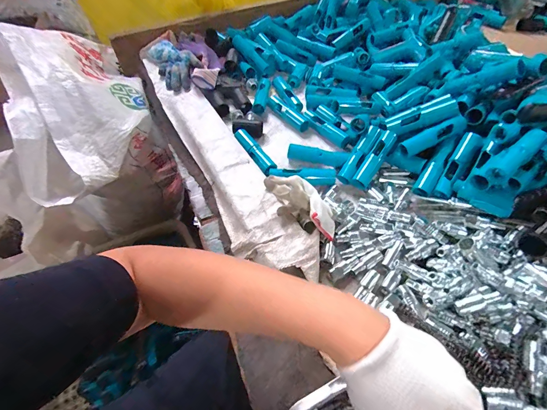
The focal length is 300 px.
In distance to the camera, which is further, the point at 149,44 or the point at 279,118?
the point at 149,44

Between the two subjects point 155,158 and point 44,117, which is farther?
point 155,158

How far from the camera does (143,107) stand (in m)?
0.653

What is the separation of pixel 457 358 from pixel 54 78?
0.775 metres

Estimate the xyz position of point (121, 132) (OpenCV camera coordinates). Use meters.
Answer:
(-0.290, -0.139, 0.567)

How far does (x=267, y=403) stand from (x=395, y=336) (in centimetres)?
22.8

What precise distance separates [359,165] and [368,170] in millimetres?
19

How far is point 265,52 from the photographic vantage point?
2.490 ft

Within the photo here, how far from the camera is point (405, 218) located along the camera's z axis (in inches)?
19.25

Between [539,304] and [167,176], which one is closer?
[539,304]

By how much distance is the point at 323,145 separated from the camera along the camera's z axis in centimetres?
62.6

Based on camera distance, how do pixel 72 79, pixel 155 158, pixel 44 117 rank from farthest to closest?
pixel 155 158
pixel 72 79
pixel 44 117

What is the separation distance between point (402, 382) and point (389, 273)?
267mm

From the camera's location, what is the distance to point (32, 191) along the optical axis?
1.684 ft

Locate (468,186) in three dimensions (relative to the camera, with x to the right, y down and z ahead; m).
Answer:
(0.311, -0.030, 0.473)

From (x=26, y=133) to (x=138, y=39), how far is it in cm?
45.4

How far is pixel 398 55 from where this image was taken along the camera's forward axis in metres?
0.710

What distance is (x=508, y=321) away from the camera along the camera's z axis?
36.9 cm

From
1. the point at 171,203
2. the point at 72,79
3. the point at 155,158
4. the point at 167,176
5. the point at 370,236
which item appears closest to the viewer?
the point at 370,236

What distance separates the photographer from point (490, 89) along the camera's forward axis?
21.97 inches

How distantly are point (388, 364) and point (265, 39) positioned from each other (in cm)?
82.3

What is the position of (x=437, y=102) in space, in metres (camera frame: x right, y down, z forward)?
(0.307, -0.192, 0.554)

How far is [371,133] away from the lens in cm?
56.3
